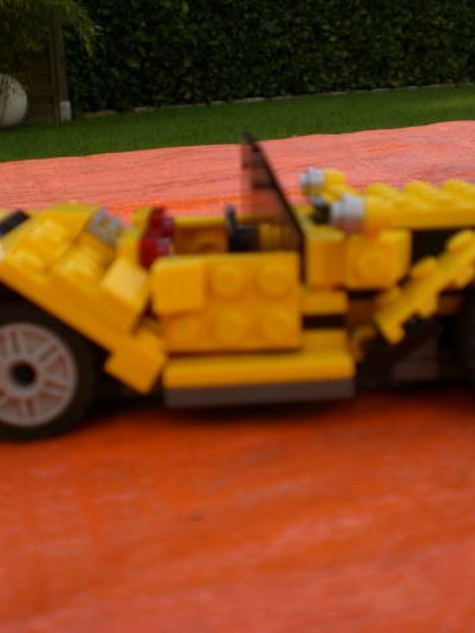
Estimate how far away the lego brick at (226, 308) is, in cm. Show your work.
Endpoints: (151, 305), (301, 299)
True span ≈ 2.6 cm
Apparent span = √((301 - 151)² + (305 - 299)²) = 150 px
Focal length ≈ 930 px
Distance = focal length · true span / apparent span = 930 · 2.6 / 150 = 16.1 cm
